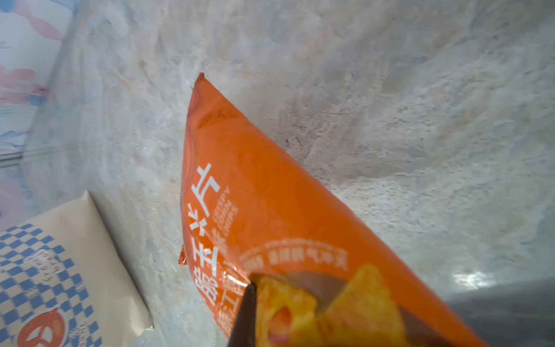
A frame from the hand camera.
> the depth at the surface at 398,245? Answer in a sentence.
Measured from the camera, the surface at 398,245 is 0.151 meters away.
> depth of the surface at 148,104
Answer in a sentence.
The distance between the lens and the surface at 148,104 is 0.239 meters.
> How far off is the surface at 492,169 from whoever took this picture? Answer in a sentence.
The camera is separated from the surface at 492,169 by 0.120 meters.
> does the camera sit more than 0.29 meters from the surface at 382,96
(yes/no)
no
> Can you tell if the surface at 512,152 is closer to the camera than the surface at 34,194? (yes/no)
yes
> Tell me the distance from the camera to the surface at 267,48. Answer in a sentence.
The distance between the lens and the surface at 267,48 is 0.158 meters.
